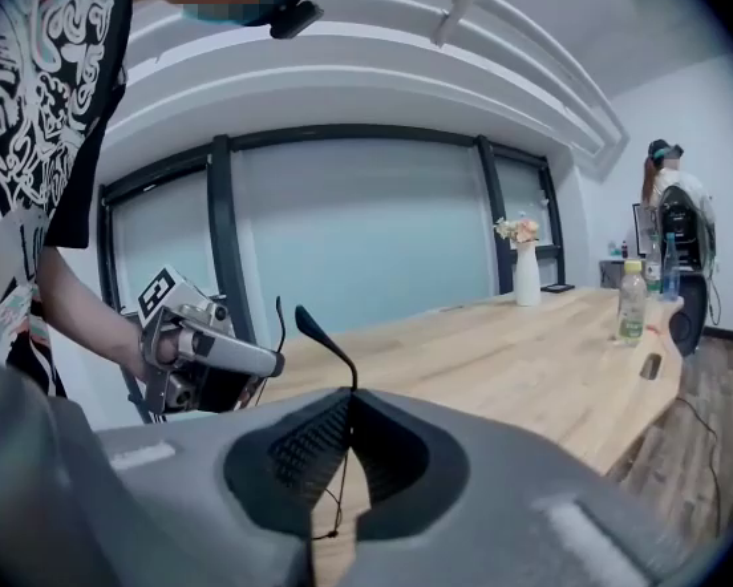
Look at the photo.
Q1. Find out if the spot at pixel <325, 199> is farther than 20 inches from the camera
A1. Yes

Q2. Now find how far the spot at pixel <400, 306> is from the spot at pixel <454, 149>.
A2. 47.4 inches

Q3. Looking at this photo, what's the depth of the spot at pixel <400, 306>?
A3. 47.2 inches

